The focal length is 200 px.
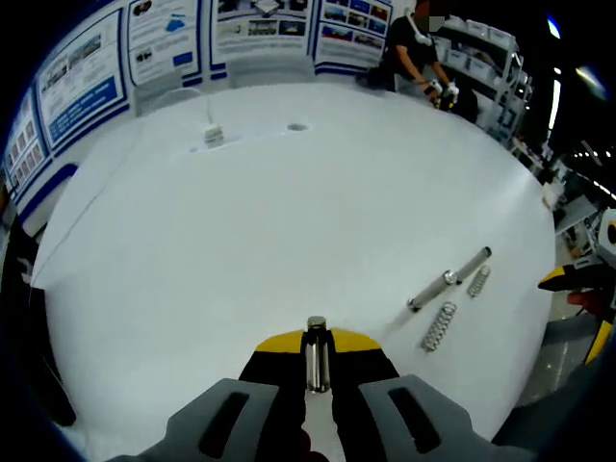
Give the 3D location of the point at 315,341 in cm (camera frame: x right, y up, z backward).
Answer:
(0.2, -6.3, -11.1)

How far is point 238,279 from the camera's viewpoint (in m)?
0.17

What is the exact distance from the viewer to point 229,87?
2.237ft

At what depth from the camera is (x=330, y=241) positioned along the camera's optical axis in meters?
0.21

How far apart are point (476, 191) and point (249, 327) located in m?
0.48

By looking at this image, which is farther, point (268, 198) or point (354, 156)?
point (354, 156)

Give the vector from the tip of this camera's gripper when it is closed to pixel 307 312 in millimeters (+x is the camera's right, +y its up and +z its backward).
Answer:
(-7, -5, -45)

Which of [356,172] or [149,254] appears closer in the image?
[149,254]

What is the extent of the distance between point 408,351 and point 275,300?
12.5cm

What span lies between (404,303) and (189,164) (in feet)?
1.18

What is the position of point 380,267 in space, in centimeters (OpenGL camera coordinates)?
(6.9, -3.1, -19.4)

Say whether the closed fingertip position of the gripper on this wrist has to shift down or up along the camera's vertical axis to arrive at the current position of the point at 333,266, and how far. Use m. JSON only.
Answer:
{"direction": "up", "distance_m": 0.030}

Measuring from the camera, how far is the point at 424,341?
14.6 centimetres

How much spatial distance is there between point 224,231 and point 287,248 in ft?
0.23

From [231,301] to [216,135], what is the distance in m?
0.28

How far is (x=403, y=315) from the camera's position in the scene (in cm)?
16.3

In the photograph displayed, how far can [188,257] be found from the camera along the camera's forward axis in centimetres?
18.0

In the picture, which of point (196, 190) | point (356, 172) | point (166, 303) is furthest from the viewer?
point (356, 172)

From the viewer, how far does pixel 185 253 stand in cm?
18.2

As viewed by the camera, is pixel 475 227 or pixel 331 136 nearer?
pixel 475 227

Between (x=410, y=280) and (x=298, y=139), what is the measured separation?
0.30 meters

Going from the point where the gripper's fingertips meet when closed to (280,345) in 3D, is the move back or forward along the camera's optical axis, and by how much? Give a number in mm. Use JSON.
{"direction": "back", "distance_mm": 27}

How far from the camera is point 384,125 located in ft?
1.53

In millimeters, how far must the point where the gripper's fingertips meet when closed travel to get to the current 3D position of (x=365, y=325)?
61

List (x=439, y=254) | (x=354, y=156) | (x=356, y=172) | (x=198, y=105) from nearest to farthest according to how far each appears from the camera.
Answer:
(x=439, y=254) < (x=356, y=172) < (x=354, y=156) < (x=198, y=105)

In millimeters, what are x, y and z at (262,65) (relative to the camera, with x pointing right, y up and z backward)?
(-221, 769, -665)

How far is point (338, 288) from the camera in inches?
6.98
